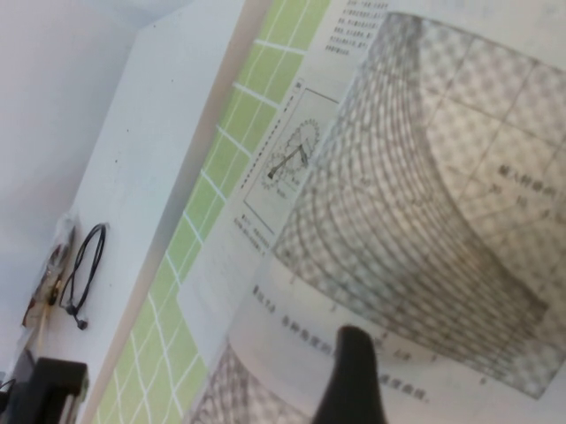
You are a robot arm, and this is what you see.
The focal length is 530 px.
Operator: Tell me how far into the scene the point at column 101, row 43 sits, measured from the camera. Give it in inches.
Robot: Somewhere near 38.4 in.
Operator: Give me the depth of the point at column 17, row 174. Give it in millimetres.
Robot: Maybe 991 mm.
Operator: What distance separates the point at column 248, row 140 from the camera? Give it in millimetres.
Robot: Estimated at 379 mm.
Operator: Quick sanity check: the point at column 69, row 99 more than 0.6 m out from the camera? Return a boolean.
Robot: true
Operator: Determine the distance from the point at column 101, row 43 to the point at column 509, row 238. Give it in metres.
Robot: roughly 0.972 m
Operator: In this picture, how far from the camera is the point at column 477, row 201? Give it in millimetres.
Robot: Somewhere near 149 mm.
